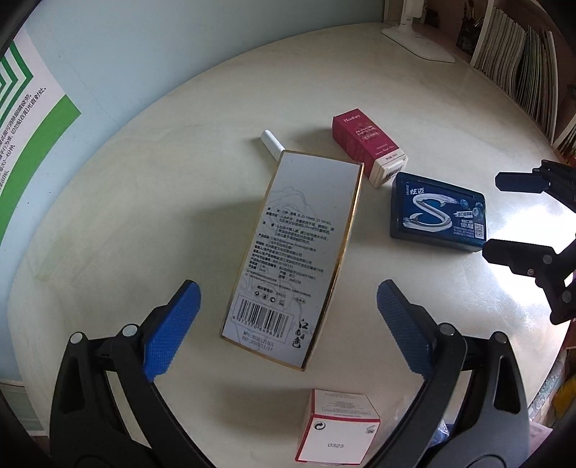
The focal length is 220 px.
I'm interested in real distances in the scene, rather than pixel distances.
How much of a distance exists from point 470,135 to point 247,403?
345mm

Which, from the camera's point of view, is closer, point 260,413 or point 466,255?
point 260,413

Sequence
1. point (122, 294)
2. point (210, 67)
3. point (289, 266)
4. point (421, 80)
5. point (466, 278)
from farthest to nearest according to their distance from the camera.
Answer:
point (210, 67) → point (421, 80) → point (122, 294) → point (466, 278) → point (289, 266)

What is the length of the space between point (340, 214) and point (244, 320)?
67mm

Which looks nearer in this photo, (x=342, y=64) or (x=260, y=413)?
(x=260, y=413)

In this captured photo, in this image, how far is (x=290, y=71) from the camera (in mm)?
247

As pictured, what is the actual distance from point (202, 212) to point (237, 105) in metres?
0.137

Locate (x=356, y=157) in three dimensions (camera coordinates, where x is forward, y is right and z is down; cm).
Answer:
(17.2, 5.6, -5.6)

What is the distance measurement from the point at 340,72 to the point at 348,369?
319mm

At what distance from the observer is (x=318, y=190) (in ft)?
0.353

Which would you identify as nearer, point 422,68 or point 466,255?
point 466,255

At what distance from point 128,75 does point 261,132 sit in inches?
9.97

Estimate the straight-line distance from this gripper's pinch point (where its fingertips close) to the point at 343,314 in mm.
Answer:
45

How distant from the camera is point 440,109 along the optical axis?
202mm

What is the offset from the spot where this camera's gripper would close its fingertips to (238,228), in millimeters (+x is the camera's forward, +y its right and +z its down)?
(39, -38, -33)

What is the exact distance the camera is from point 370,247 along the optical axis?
0.498ft

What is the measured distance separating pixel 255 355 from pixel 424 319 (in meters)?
0.111

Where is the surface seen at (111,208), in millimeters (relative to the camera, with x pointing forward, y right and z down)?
(196, -203, -20)

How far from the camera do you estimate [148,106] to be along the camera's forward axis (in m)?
0.271

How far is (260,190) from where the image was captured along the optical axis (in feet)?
0.588

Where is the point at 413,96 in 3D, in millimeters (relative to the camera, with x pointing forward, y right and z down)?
(212, 156, -161)

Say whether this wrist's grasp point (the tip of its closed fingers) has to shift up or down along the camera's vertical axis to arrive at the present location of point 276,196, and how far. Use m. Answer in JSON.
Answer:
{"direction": "up", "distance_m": 0.049}

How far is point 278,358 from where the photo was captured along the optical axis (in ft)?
0.295

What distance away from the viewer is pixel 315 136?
19.5 centimetres

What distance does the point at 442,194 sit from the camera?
0.457ft

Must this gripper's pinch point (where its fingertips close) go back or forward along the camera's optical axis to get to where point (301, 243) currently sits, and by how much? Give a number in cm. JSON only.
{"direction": "back", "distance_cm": 2.8}

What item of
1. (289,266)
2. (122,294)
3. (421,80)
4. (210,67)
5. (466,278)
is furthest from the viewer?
(210,67)
